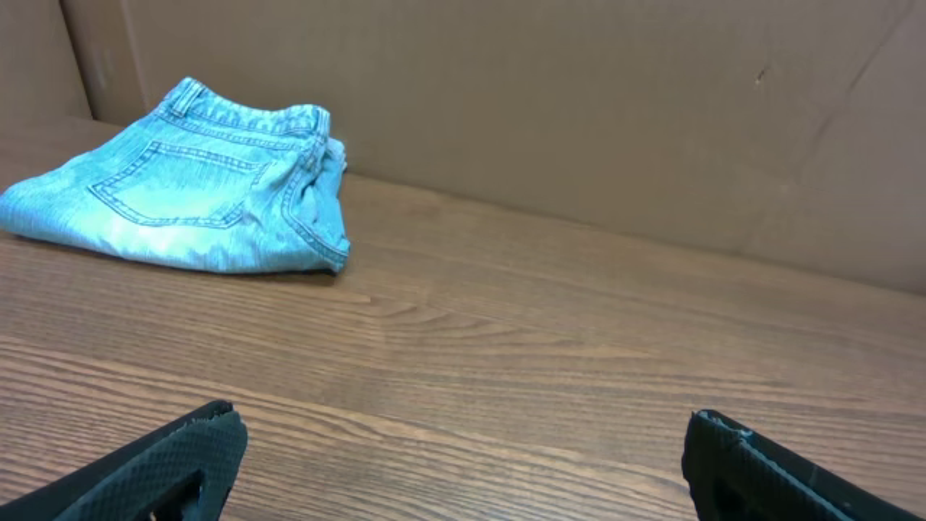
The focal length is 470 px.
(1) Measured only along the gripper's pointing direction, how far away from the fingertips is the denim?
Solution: 0.349 m.
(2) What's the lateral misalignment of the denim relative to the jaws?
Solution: Left: 0.243 m.
